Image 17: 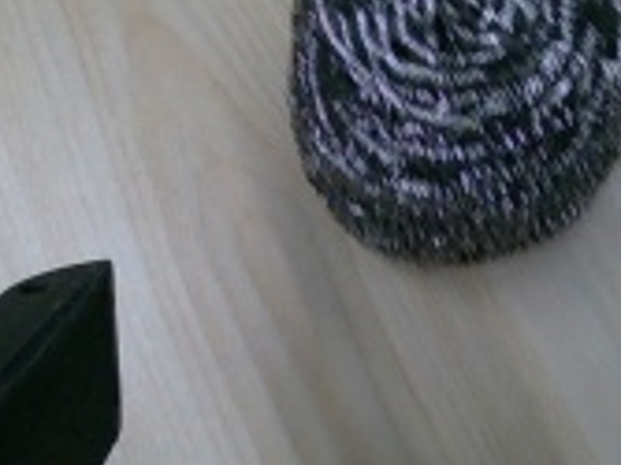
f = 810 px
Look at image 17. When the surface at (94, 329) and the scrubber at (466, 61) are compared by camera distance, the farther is the scrubber at (466, 61).
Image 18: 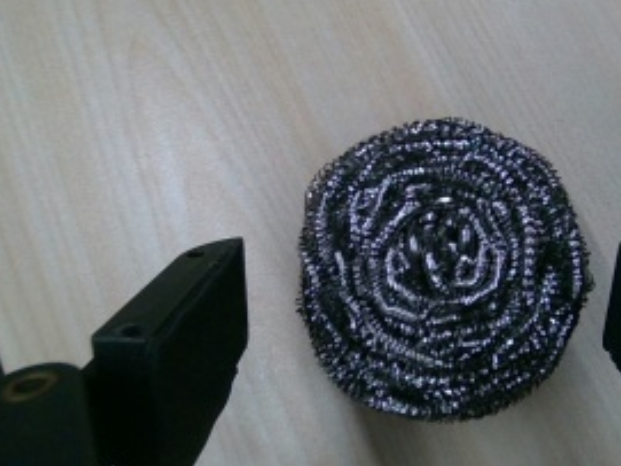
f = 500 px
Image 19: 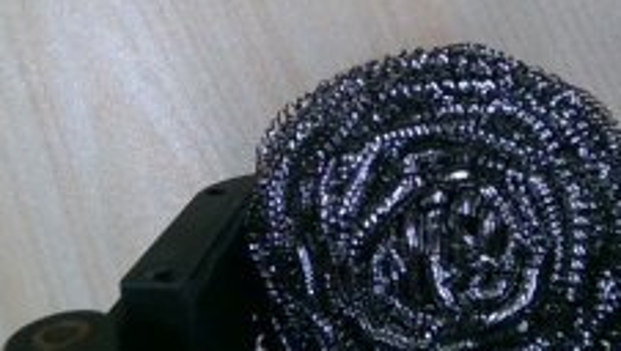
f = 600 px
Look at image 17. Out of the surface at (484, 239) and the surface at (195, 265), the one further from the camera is the surface at (195, 265).
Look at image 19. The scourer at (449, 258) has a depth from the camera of 6.8 centimetres.
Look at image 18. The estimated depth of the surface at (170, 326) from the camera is 7.0 centimetres.
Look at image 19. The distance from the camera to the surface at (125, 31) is 12.4 centimetres.
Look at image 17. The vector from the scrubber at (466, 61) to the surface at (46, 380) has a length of 7.7 centimetres.
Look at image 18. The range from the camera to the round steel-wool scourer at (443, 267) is 8.9 centimetres.
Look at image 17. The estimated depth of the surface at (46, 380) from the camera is 7.7 centimetres.
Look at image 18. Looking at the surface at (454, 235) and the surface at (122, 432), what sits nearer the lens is the surface at (122, 432).
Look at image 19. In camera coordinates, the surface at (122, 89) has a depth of 12.3 centimetres.
